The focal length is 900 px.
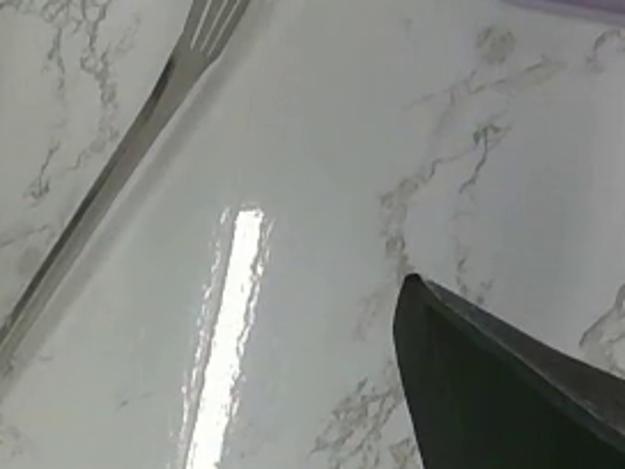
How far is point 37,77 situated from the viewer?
0.356m

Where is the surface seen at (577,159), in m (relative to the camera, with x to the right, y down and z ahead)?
(0.084, -0.025, 0.309)

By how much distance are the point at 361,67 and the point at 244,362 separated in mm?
114

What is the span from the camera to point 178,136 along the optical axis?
0.341 meters

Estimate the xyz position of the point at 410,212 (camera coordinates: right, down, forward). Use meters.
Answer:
(0.032, -0.008, 0.320)

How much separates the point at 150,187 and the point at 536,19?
150 millimetres

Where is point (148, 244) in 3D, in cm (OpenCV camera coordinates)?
(-6.3, 0.4, 34.2)

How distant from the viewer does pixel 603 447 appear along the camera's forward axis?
90 mm

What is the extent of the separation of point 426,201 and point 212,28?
0.103 m

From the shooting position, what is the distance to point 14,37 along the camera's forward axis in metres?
0.360

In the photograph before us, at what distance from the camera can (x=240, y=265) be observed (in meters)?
0.334

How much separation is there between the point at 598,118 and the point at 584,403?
224mm

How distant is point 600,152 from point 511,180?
0.093 ft

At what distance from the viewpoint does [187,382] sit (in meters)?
0.336

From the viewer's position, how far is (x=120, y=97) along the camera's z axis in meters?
0.347

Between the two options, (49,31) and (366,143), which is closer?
(366,143)

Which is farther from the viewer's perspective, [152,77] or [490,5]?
[152,77]

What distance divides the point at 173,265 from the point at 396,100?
102 mm

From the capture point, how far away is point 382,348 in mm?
321

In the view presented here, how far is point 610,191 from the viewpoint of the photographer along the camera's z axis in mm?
306
